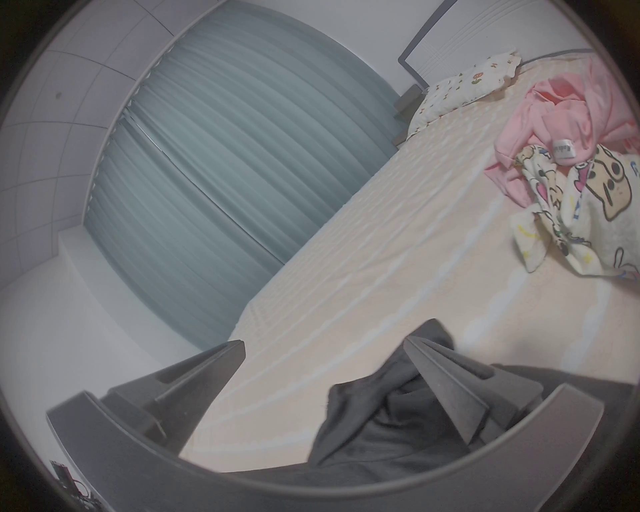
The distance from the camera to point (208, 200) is 1219 mm.
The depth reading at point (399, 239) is 285 mm.
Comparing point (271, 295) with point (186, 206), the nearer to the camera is point (271, 295).
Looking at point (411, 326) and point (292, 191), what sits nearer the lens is point (411, 326).
